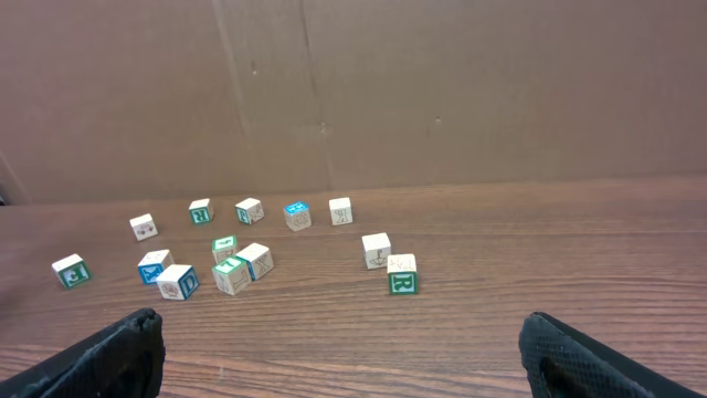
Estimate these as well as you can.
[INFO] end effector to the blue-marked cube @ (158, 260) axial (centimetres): 31
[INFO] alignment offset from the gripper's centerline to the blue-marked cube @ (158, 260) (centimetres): left: 25, down: 19
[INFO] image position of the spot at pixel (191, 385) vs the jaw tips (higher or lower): lower
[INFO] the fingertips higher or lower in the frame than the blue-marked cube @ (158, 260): lower
